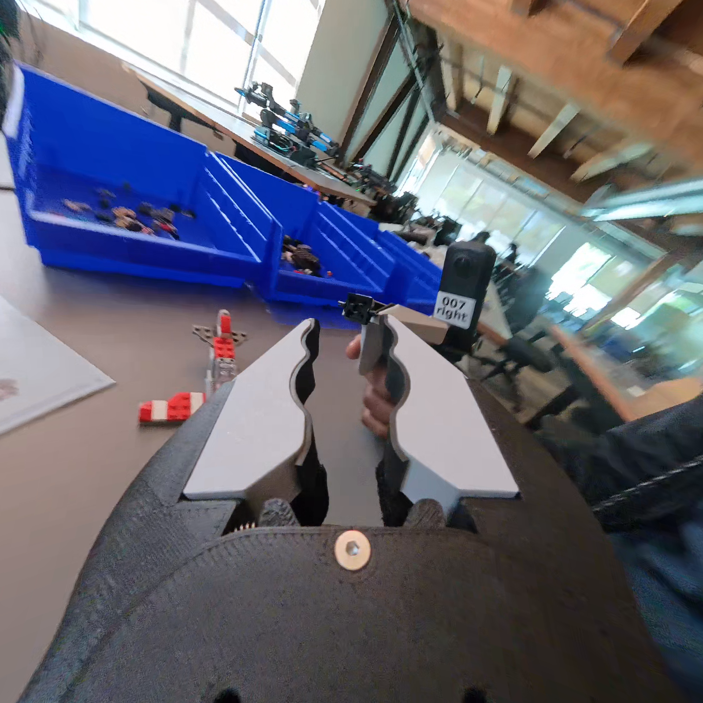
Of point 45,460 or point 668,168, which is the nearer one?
point 45,460

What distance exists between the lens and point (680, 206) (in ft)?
12.234

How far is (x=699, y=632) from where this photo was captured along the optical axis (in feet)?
0.619

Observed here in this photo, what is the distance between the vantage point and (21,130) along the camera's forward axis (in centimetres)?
24.3

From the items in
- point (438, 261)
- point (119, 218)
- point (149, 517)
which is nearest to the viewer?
point (149, 517)

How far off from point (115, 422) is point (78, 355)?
6.7 centimetres

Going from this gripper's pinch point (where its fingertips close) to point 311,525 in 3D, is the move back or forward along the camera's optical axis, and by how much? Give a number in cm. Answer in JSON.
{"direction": "forward", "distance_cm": 4.9}

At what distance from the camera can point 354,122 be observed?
4939mm

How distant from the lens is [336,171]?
11.863 ft

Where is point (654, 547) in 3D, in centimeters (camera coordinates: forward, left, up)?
(24.0, -24.7, -16.0)

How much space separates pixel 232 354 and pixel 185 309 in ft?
0.351

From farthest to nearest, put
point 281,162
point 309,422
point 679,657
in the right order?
point 281,162 → point 679,657 → point 309,422

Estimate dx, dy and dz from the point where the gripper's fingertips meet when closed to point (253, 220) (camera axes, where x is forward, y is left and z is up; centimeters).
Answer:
(23.5, 12.9, 15.6)

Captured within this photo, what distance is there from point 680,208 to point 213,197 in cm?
573.4

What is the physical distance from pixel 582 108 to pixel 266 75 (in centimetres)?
379.9

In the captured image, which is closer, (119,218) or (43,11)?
(119,218)

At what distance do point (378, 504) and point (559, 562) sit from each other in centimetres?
21.0

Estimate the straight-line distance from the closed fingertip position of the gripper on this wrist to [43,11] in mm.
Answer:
3086

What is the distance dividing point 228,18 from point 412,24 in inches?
134.65

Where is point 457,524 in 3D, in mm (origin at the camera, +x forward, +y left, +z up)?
(64, -23, -38)

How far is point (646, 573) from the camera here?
233 mm

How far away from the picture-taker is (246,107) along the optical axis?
3199 millimetres

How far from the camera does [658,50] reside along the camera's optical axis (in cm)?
299.3

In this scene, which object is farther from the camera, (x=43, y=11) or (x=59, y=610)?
(x=43, y=11)

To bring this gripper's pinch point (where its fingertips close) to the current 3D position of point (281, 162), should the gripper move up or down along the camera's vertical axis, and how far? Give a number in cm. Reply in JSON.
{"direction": "up", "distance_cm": 104.3}

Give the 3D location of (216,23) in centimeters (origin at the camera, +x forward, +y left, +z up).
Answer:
(252.3, 115.4, 280.8)

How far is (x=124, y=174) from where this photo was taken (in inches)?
17.77
